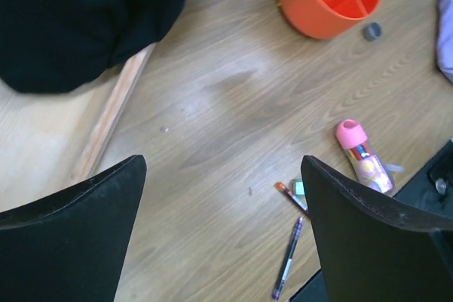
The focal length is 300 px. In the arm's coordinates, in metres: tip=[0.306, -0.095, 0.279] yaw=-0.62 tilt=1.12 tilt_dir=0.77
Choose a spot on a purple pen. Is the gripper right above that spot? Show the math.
Purple pen: pixel (292, 244)
Spot straight below the gripper: (161, 179)
Offset right in the image ≈ 0.191 m
Offset up in the image ≈ -0.094 m
Image right, in the arm's axes = (cos(yaw), sin(yaw)) = (cos(-0.62), sin(-0.62)) = (0.814, -0.581)
Image up, in the arm's axes = (-sin(yaw), cos(yaw)) = (0.581, 0.814)
Move = offset right × image right + offset up × image up = 0.191 × (0.814, -0.581) + (-0.094) × (0.581, 0.814) = (0.101, -0.187) m
Target = tip + move = (0.306, -0.095) + (0.101, -0.187) = (0.407, -0.282) m
Length of the move = √(0.101² + (-0.187)²) = 0.213 m
Lined up (within 0.02 m)? 0.213 ≥ 0.02, so no
